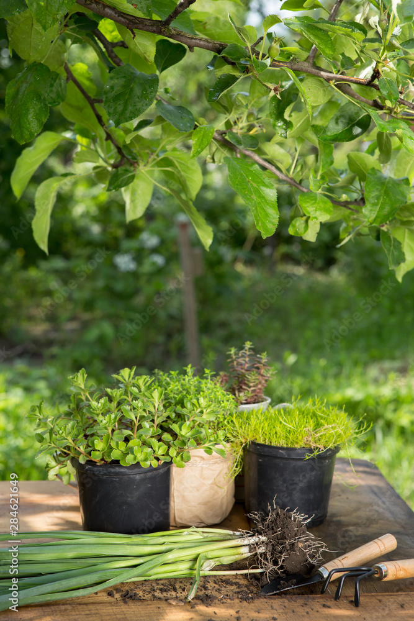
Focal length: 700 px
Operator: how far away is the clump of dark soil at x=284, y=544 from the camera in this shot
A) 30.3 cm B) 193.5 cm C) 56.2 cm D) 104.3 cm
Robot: D)
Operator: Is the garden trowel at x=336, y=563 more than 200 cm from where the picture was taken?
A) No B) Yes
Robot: A)
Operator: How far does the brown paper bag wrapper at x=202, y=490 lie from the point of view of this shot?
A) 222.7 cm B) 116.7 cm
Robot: B)
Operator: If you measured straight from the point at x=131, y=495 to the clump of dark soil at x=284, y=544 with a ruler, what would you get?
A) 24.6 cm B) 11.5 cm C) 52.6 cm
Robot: A)
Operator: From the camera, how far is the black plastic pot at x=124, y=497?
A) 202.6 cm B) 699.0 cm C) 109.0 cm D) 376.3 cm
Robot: C)
